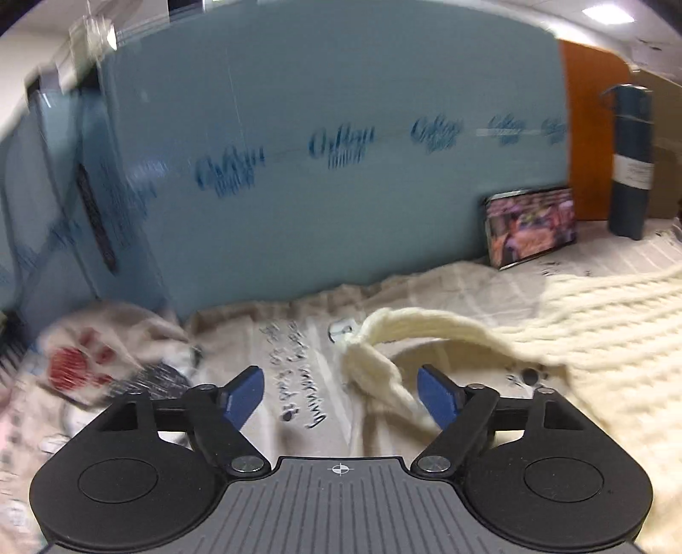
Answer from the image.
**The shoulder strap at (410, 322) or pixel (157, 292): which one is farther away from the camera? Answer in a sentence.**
As for the shoulder strap at (410, 322) and pixel (157, 292), the farther away is pixel (157, 292).

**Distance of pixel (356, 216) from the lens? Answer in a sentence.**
The distance from the camera to pixel (356, 216) is 24.3 cm.

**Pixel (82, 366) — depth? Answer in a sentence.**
Looking through the camera, pixel (82, 366) is about 19.3 cm away.

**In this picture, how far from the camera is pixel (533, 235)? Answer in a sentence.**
The z-distance from the camera to pixel (533, 235) is 28.3 cm.

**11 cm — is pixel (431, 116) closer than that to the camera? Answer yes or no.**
no

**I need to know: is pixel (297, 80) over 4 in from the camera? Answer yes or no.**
yes

